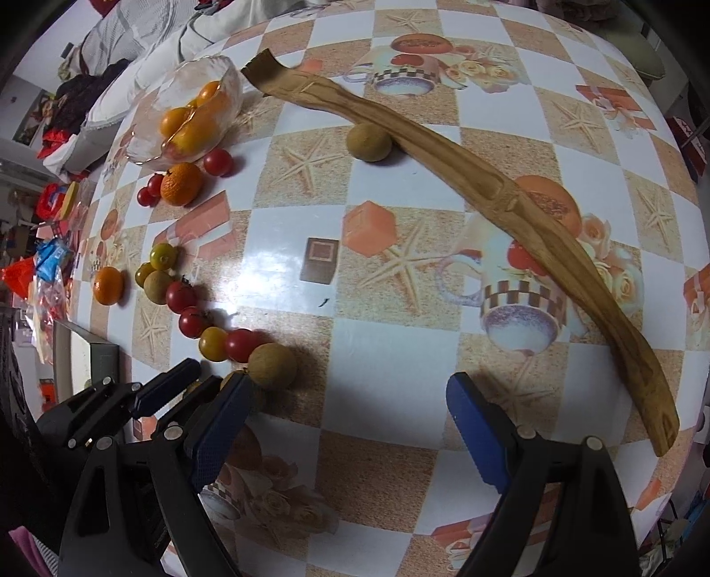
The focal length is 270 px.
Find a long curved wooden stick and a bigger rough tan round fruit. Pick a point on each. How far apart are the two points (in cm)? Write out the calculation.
Long curved wooden stick: pixel (491, 193), depth ≈ 12.0 cm
Bigger rough tan round fruit: pixel (272, 367), depth ≈ 13.2 cm
Offset in the image plane ≈ 14.5 cm
Depth offset = 13.2 − 12.0 = 1.2 cm
Straight-line distance = √(offset in the image plane² + depth offset²) = √(14.5² + 1.2²) = 14.5 cm
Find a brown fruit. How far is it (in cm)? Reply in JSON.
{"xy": [156, 285], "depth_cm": 16.3}
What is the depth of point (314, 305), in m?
0.150
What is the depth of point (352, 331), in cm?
14.3
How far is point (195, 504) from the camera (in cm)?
4.4
